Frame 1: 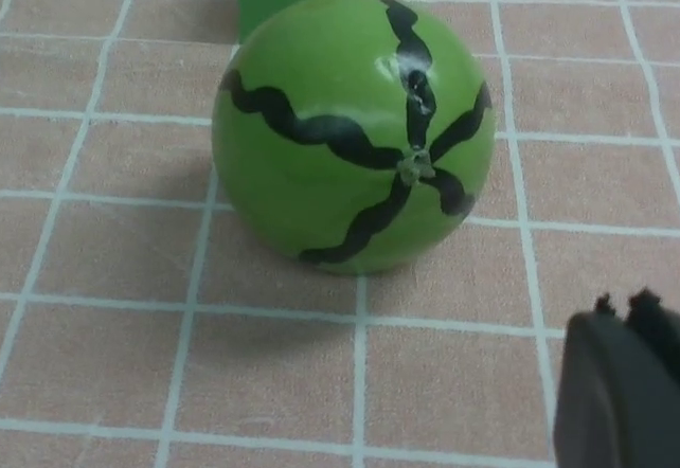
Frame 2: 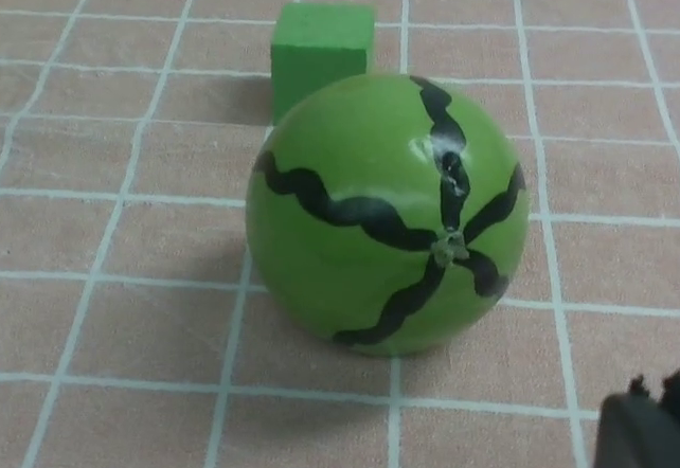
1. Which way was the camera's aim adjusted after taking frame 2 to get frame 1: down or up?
down
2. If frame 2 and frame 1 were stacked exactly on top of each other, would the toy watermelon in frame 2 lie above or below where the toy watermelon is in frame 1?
below
